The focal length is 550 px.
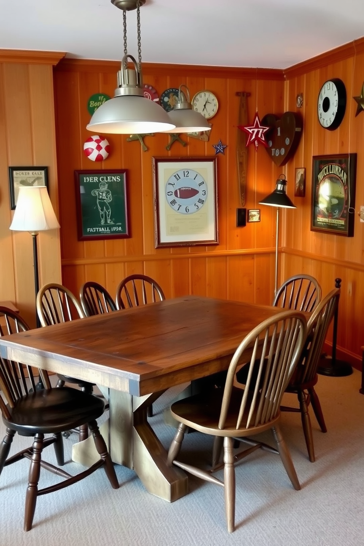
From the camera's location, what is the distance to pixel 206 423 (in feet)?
7.90

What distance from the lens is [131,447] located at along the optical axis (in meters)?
2.69

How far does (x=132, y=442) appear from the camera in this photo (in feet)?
8.80

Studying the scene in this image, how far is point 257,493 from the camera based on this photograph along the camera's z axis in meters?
2.61

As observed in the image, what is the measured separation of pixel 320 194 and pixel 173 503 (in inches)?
111

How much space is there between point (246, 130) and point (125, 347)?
2861mm

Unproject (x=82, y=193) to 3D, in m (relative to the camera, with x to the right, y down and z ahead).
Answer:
(-0.81, -0.65, 4.47)

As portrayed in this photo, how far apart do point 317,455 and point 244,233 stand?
2442mm

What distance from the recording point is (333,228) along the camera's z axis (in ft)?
14.1

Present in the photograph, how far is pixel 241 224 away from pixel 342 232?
1.03 meters

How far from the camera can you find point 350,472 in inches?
109

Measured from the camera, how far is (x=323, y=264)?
454cm

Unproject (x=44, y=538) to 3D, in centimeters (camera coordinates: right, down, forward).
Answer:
(-57, 110, 229)

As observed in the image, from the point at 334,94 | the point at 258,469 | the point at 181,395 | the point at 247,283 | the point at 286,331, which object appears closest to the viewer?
the point at 286,331

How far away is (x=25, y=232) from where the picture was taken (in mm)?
4168

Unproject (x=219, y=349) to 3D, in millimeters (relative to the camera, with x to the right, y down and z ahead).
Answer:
(169, 341, 2463)

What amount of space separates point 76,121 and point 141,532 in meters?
3.18

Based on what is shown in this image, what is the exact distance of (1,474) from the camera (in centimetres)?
282

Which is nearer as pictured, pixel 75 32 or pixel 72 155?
pixel 75 32

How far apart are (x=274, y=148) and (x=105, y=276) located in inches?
73.4

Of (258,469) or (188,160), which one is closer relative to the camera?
(258,469)

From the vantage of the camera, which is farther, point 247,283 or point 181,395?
point 247,283

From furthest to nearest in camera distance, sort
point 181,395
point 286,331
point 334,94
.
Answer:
point 334,94 → point 181,395 → point 286,331
